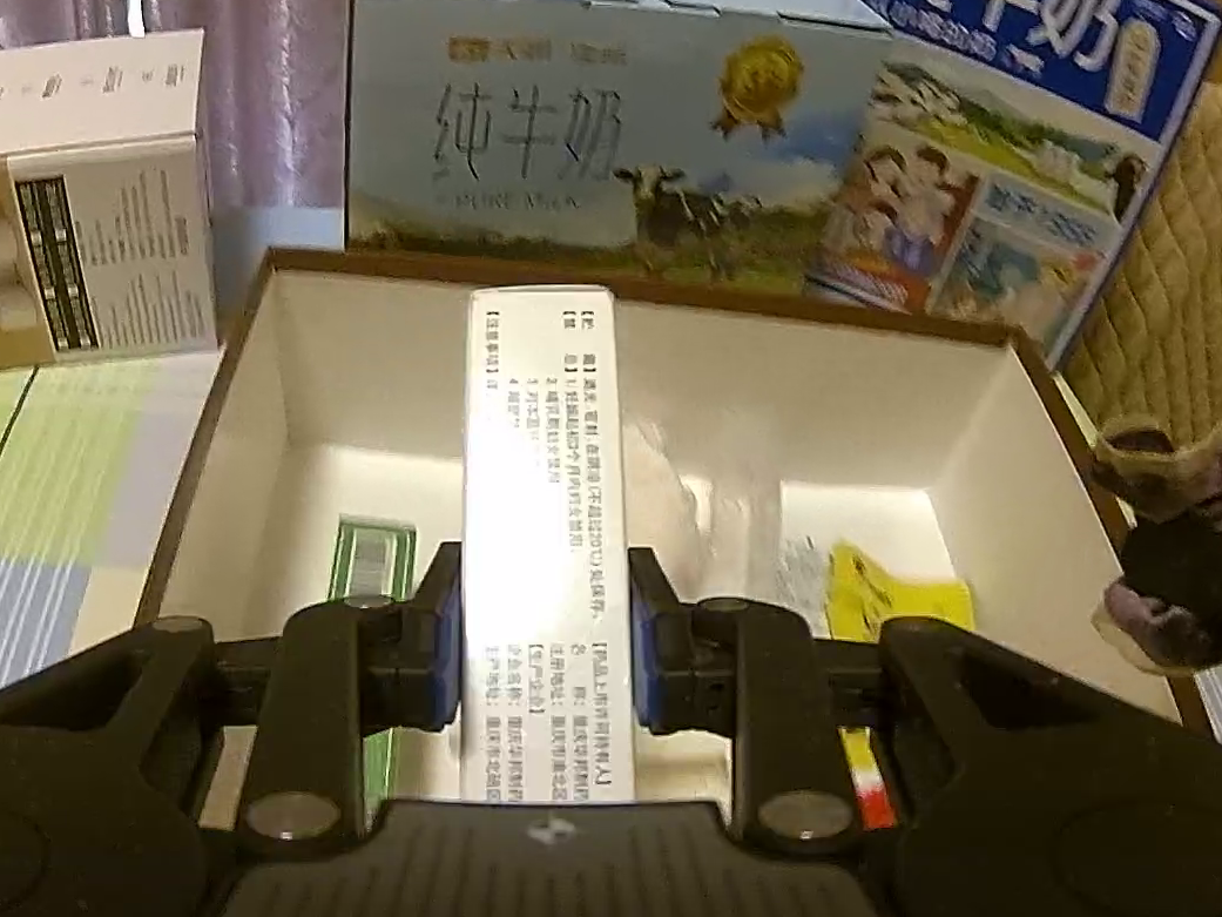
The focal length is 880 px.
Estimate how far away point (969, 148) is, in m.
0.483
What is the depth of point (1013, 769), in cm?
6.1
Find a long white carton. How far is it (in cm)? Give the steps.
Position in the image: (545, 516)
Edge pixels: (464, 544), (623, 544)
Span in pixels = 623 - 464 = 159 px
Actual span: about 2.5 cm
Depth = focal length * actual span / span in pixels = 880 * 2.5 / 159 = 13.8 cm
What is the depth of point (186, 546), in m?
0.244
